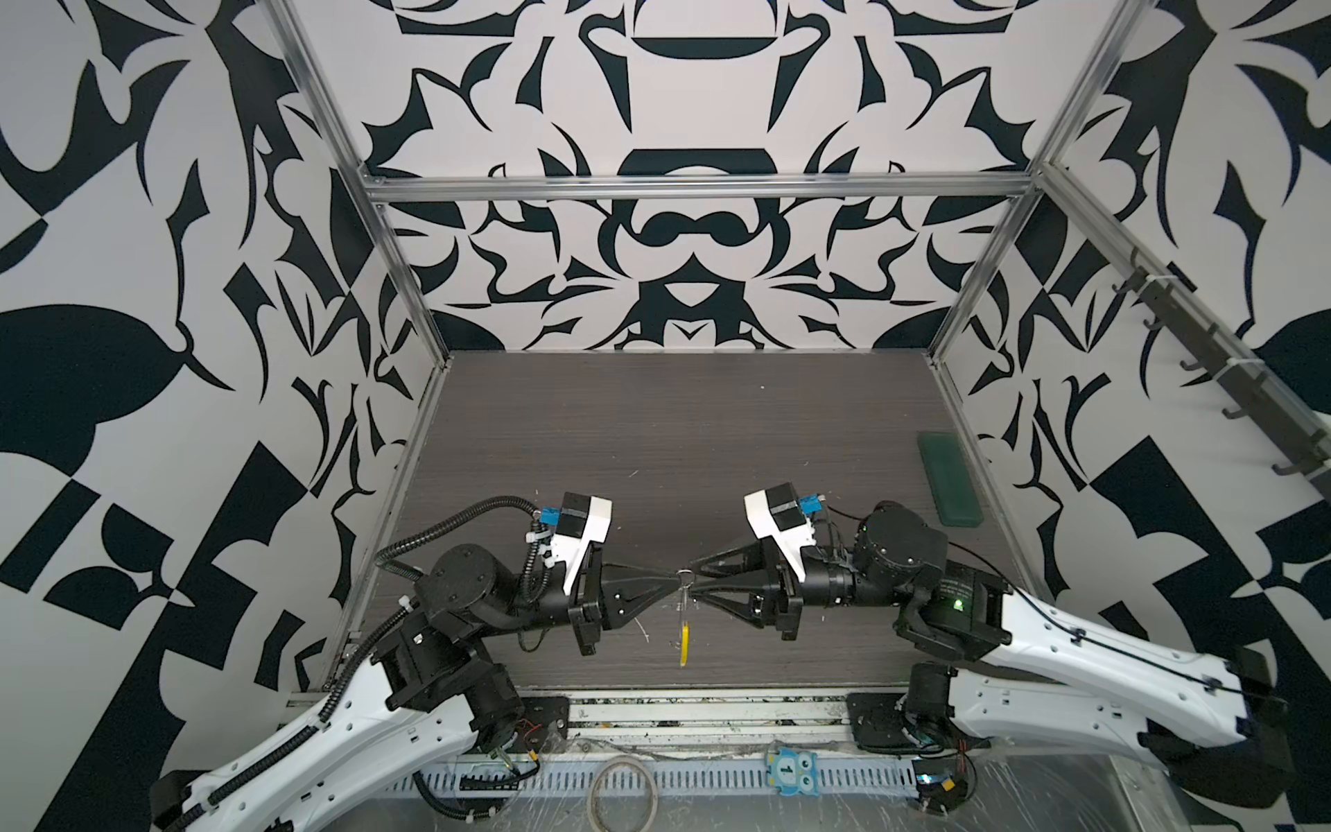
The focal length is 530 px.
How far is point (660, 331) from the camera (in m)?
1.218
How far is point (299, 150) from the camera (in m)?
0.800
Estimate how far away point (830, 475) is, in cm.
103.1
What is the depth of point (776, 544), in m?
0.469
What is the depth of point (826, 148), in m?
0.912
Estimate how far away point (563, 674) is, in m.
0.803
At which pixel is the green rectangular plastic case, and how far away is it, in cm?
(948, 466), 103.1 cm
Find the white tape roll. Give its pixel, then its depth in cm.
(591, 799), 68.1 cm
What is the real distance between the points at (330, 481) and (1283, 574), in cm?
128.3
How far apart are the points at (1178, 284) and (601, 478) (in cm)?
91.8
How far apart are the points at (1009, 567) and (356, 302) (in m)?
1.257
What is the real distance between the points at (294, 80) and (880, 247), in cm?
104.8
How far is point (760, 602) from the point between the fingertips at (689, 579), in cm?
7.2
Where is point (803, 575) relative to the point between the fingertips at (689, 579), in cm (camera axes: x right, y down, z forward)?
10.4, -1.6, -3.8
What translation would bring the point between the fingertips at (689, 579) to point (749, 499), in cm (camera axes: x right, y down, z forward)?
5.3, -8.8, -4.6
